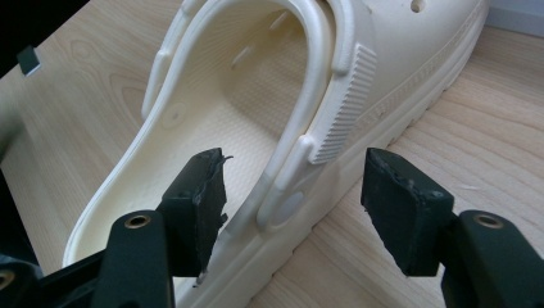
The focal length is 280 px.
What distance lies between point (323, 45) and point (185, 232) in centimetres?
7.3

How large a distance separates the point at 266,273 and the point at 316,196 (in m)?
0.05

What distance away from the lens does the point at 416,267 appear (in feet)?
0.24

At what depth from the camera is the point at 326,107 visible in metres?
0.10

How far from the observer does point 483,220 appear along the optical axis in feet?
0.22

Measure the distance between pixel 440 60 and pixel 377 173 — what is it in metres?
0.08

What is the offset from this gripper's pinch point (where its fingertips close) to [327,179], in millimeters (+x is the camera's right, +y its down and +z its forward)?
(17, 5, 18)

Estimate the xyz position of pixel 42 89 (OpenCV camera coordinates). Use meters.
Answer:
(-0.233, -0.066, 0.282)

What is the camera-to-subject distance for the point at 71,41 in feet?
1.00

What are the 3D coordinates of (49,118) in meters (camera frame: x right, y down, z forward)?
(-0.208, -0.033, 0.259)

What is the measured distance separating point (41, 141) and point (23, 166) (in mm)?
25

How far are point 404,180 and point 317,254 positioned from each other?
0.08m

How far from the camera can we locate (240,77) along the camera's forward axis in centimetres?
17.1

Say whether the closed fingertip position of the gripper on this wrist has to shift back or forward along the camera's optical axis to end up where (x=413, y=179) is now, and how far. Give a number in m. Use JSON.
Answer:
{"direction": "back", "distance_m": 0.037}

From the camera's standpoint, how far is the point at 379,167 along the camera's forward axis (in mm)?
87

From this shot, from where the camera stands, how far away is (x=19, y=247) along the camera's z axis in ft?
0.68

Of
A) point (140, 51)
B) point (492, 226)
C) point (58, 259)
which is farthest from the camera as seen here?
point (140, 51)

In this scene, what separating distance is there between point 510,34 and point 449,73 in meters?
0.06

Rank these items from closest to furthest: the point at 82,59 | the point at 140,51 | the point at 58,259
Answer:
the point at 58,259 < the point at 140,51 < the point at 82,59

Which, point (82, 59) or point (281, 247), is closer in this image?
point (281, 247)

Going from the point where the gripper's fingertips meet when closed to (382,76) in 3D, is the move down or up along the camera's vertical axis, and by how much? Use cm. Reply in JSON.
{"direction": "up", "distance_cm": 3.8}

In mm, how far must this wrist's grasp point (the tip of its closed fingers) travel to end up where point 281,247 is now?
44

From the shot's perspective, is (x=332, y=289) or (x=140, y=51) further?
(x=140, y=51)

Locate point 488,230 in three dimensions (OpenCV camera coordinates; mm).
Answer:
(48, 17, 62)

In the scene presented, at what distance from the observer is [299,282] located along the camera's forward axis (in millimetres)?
140

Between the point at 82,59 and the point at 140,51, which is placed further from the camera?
the point at 82,59

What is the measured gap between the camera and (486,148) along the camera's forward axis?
0.14 m
